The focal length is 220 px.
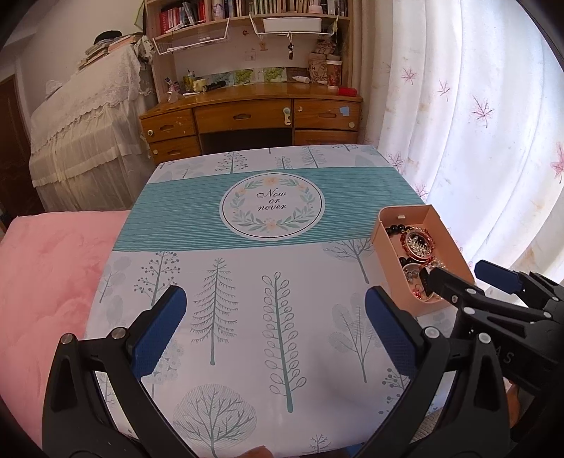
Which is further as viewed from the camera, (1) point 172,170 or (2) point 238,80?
(2) point 238,80

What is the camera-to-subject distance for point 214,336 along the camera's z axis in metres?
0.24

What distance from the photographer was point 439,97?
404 mm

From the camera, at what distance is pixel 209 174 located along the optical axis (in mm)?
510

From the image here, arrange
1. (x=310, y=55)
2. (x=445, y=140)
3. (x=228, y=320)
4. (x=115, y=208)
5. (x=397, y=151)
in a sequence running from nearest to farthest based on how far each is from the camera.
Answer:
(x=228, y=320), (x=445, y=140), (x=397, y=151), (x=310, y=55), (x=115, y=208)

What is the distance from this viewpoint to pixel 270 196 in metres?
0.43

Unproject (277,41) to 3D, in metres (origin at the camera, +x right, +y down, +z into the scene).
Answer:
(0.006, -1.212, 1.076)

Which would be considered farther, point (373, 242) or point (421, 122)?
point (421, 122)

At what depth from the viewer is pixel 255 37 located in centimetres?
105.6

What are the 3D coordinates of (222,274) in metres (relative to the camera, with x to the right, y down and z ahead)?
(-0.078, 0.078, 0.305)

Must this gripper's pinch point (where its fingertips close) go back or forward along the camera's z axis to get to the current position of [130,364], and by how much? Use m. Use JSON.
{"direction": "back", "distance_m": 0.078}

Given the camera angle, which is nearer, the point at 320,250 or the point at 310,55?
the point at 320,250

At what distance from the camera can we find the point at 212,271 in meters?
0.31

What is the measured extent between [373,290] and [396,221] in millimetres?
292

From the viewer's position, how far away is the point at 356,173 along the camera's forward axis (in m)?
0.48

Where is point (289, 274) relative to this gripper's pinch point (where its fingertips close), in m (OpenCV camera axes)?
(0.018, 0.039, 0.171)

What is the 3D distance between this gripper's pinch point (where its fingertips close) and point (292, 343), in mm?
149

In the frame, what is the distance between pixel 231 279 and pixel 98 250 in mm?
535

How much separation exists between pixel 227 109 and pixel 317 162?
0.67 m

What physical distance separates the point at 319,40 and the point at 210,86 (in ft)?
2.61

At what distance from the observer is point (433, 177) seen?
1.813 feet

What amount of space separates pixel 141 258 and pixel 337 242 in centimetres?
34.1

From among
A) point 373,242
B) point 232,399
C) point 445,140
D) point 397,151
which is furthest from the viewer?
point 397,151

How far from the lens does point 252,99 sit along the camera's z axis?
2.984ft

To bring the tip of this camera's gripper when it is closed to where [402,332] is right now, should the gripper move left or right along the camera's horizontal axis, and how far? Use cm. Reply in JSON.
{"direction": "right", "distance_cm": 5.1}

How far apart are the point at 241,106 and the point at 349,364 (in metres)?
1.06

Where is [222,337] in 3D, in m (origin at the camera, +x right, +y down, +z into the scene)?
(-0.066, 0.143, 0.236)
